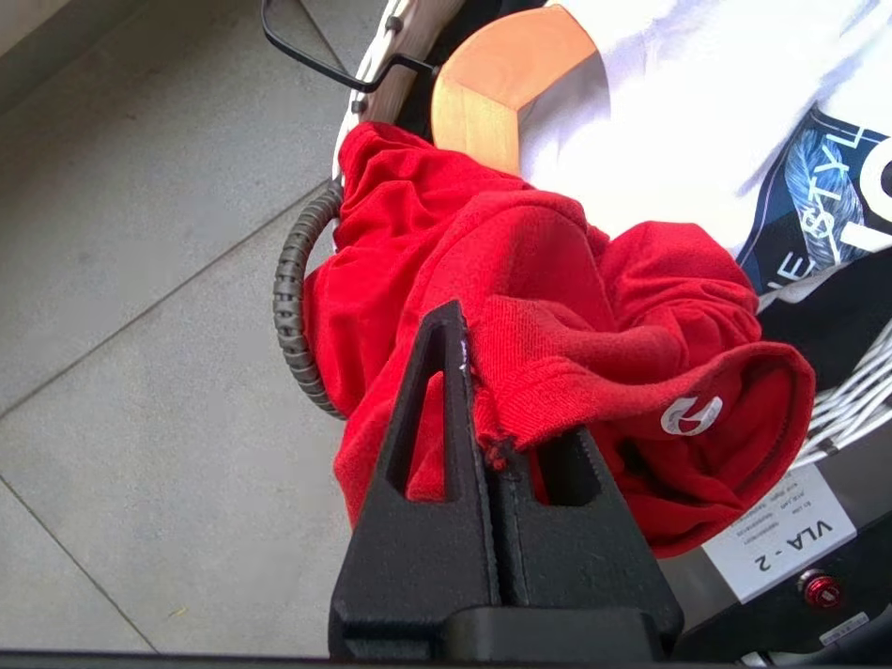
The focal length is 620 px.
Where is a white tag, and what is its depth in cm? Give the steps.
Pixel: (796, 527)
Opposite edges: (718, 570), (835, 496)
Size in pixels = sqrt((835 - 718)^2 + (570 - 496)^2) = 138 px
Physical size ≈ 9.7 cm
Distance = focal length * physical size / size in pixels = 620 * 9.7 / 138 = 43.6 cm
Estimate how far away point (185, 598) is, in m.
0.742
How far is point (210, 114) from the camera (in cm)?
60.8
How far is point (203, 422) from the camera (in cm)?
68.7
